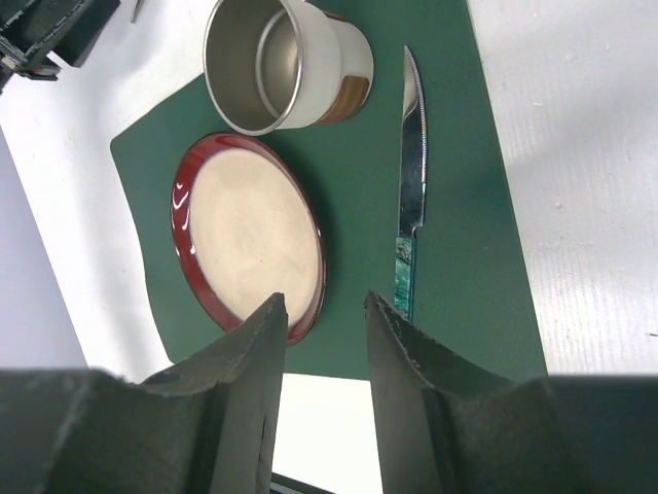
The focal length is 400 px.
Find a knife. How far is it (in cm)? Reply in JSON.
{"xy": [414, 126], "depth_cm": 25.7}
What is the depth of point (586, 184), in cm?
21.2
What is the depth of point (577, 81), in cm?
20.2
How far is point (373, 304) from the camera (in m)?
0.130
